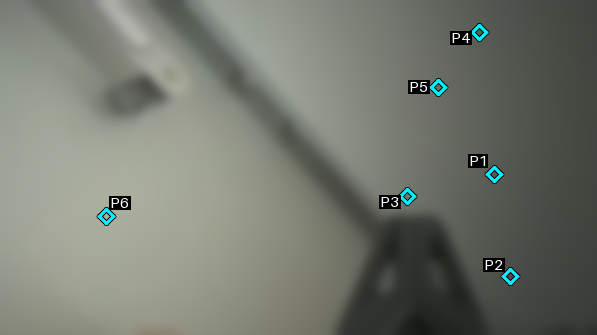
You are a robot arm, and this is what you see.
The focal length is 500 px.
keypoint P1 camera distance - 65.6 cm
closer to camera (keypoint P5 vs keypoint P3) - keypoint P5
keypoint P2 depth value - 76.1 cm
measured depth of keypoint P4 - 55.2 cm
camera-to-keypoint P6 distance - 55.6 cm
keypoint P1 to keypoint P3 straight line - 13.6 cm
